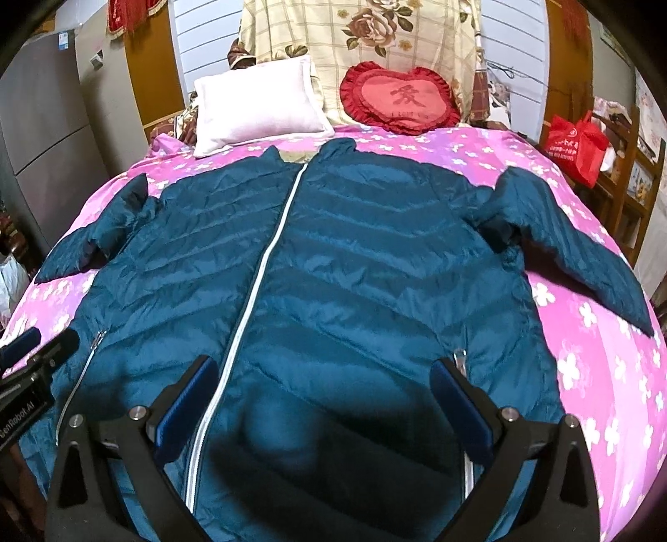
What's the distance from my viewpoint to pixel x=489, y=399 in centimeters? 7.0 cm
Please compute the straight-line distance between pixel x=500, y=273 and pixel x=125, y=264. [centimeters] 44.4 cm
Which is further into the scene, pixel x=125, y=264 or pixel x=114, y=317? pixel x=125, y=264
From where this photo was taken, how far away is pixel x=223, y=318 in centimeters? 20.6 cm
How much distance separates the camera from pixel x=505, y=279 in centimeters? 19.9 cm
